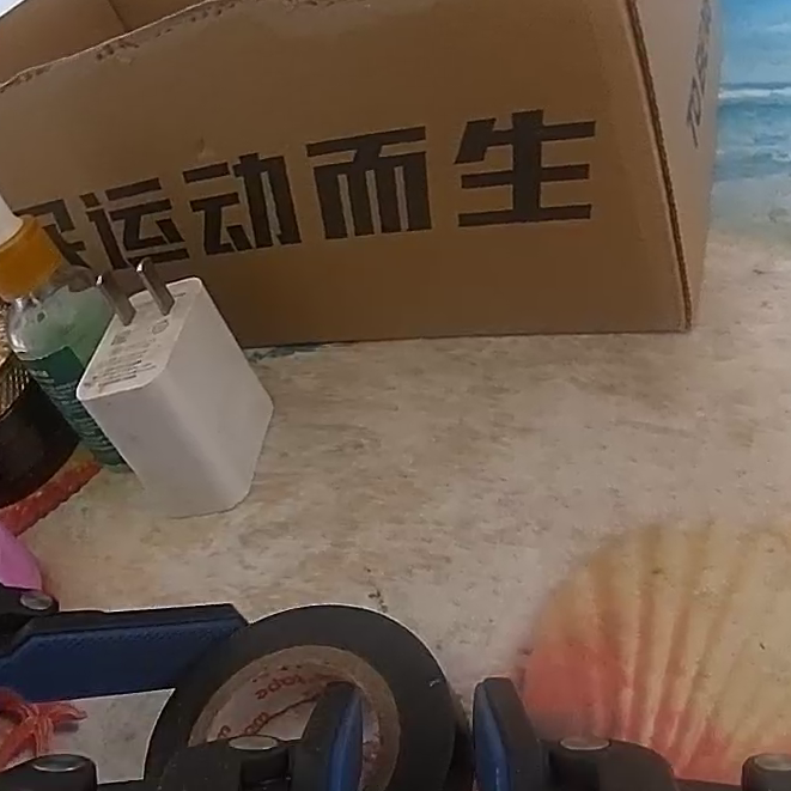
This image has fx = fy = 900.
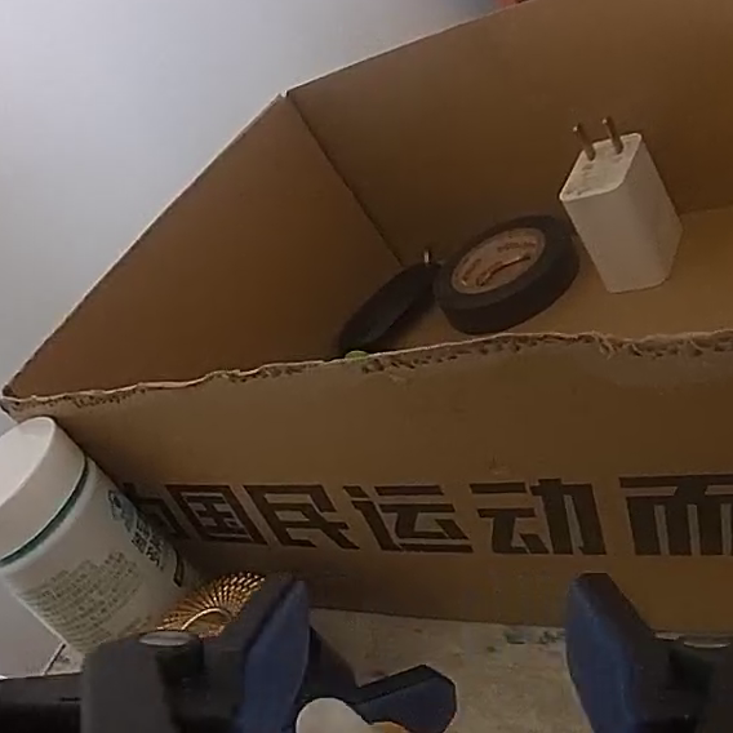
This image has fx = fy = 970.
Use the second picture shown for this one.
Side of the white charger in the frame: right.
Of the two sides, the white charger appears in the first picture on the left.
